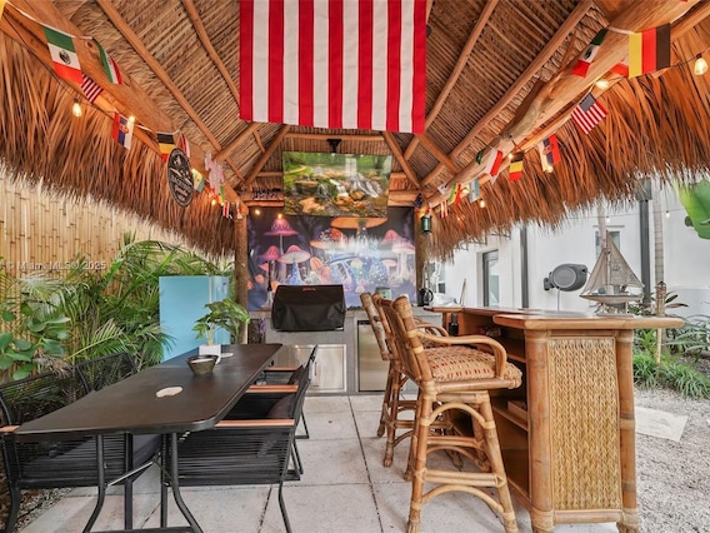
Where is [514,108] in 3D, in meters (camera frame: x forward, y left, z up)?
(3.71, -1.64, 1.64)

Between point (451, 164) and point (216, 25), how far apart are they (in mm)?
3348

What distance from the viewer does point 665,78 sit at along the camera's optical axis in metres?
2.74

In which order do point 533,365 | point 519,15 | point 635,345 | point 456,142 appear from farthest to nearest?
point 635,345, point 456,142, point 519,15, point 533,365

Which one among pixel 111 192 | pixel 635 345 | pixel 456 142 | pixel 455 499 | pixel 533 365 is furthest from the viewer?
pixel 635 345

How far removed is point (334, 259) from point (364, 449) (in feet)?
13.5

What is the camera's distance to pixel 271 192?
6590 mm

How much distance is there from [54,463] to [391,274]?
220 inches

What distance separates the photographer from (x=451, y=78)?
12.6 feet

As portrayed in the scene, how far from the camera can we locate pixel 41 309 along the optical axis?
9.16 feet

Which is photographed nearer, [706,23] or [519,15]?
[706,23]

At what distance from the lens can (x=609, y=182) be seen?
12.2 ft

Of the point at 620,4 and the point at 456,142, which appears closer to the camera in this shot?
the point at 620,4

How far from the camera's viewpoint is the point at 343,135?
19.1ft

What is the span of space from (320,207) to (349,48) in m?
3.42

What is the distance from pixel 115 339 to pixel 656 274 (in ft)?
26.2

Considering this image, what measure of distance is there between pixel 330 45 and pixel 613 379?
2.71 metres

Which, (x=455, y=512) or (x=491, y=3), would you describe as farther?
(x=491, y=3)

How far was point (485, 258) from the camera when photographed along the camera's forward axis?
13.1 metres

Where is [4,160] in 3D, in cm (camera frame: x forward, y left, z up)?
(254, 258, 78)

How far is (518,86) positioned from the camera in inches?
131

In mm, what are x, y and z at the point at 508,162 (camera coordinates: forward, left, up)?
(4054, -1725, 1180)

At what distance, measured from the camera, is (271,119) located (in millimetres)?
2476
